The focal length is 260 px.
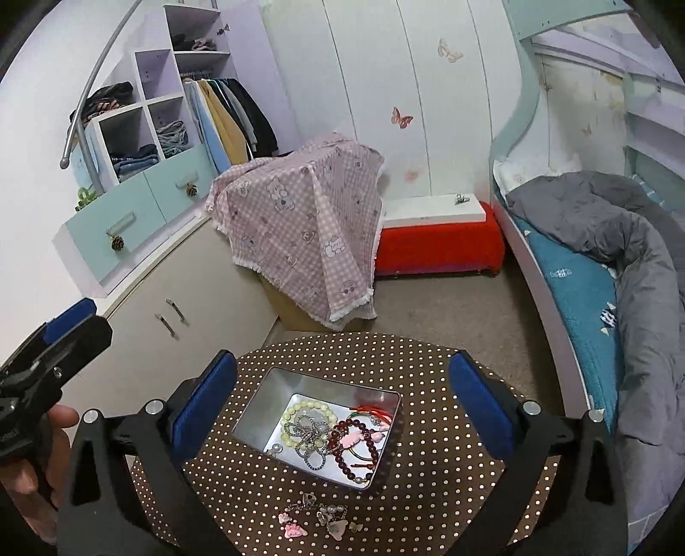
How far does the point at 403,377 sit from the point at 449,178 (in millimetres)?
1413

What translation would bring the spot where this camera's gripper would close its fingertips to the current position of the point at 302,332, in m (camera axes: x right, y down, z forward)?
(-0.210, 0.241, 1.240)

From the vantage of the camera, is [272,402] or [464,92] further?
[464,92]

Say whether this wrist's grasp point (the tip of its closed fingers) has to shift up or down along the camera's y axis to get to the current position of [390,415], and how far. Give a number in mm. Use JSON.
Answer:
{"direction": "down", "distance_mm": 104}

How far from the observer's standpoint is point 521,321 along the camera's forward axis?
105.2cm

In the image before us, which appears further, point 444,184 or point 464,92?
point 444,184

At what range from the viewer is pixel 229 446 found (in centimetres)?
25.9

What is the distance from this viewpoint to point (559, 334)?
586mm

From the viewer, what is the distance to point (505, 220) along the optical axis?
1.13 meters

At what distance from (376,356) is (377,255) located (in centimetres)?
111.8

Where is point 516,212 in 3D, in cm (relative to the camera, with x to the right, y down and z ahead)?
(81.6, -31.2, 101.6)

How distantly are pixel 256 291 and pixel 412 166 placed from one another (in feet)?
3.61

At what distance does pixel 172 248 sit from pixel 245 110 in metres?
0.86

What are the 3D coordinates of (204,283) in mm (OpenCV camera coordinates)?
(-527, 15, 922)

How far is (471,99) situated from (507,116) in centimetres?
22.9

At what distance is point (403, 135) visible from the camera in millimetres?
1293

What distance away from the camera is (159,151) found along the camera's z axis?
77.2 centimetres

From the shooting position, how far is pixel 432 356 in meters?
0.30

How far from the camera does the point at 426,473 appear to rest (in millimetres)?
195

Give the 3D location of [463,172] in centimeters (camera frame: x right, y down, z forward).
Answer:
(70.7, -62.0, 133.3)

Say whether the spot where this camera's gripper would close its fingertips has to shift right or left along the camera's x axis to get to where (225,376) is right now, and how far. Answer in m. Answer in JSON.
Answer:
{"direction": "left", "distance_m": 0.051}

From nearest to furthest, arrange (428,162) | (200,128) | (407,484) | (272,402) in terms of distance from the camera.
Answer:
1. (407,484)
2. (272,402)
3. (200,128)
4. (428,162)

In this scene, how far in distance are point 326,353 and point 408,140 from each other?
1357mm

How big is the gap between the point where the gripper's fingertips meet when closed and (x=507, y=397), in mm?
81

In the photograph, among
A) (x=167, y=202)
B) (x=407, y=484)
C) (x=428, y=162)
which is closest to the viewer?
(x=407, y=484)

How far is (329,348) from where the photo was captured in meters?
0.36

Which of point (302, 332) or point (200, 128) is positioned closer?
point (200, 128)
